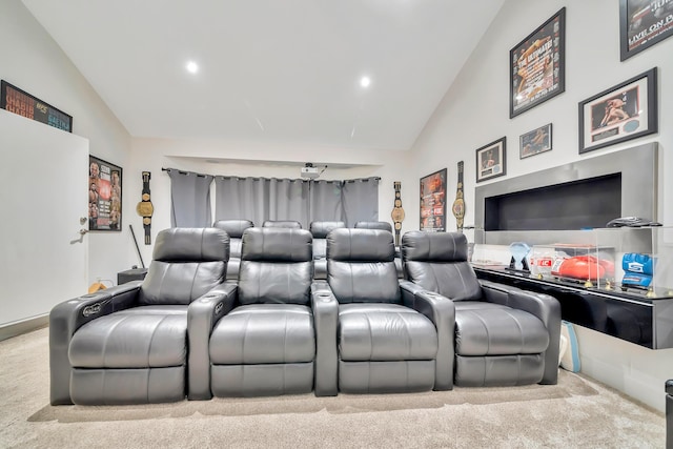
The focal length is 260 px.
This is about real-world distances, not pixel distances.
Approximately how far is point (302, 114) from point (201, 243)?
260cm

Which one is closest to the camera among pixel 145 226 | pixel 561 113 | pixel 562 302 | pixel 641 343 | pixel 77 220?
pixel 641 343

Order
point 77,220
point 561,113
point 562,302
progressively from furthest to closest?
point 77,220, point 561,113, point 562,302

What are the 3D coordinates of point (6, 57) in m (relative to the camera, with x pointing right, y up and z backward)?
(-3.00, 1.52, -2.37)

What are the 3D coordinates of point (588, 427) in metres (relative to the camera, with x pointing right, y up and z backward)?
(1.27, -1.02, -1.32)

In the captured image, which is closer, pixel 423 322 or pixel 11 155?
pixel 423 322

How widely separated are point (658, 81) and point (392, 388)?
2338mm

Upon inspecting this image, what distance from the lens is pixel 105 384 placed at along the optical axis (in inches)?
54.2

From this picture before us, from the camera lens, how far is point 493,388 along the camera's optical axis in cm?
162

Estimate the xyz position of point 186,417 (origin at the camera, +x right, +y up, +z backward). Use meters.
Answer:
(-0.78, -1.00, -1.35)

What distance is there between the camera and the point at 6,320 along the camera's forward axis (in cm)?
221

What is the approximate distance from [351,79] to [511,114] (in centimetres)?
191

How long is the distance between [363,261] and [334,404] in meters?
1.04

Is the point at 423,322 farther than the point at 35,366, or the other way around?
the point at 35,366

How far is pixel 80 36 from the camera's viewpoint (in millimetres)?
2803

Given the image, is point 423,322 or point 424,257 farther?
point 424,257

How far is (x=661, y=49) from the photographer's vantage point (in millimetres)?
1477

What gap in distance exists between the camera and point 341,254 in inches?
85.4

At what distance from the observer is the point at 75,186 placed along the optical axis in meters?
2.73

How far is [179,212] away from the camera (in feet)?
14.4

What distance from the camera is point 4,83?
92.0 inches

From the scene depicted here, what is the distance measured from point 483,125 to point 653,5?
1454mm

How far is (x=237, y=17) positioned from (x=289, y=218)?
2997 mm
